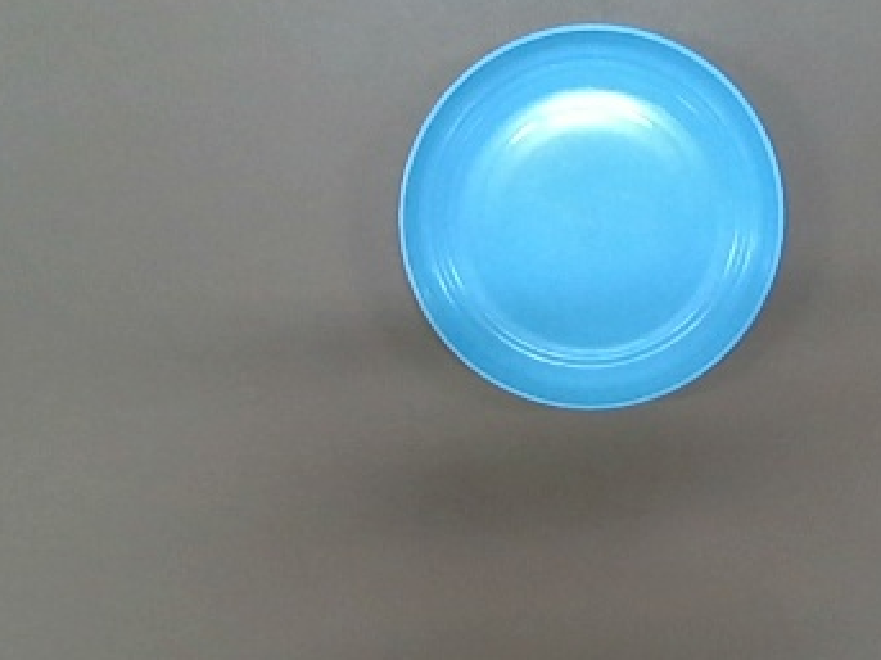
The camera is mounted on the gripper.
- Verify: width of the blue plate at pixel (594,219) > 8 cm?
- yes
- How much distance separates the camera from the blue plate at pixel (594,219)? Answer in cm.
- 52.7 cm
